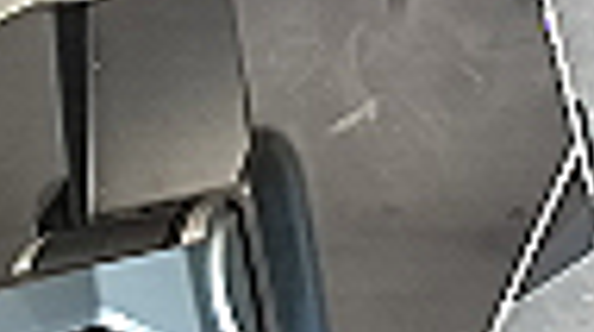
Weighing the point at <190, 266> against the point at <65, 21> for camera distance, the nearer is the point at <190, 266>.
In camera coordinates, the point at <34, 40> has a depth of 565 mm.
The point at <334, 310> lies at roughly 407 mm from the camera.
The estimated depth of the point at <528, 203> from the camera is 384 mm.
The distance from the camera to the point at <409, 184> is 410 mm.
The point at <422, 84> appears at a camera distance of 420 mm.
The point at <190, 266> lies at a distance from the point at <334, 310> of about 113 mm.
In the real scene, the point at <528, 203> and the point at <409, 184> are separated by 79 mm, point to point.
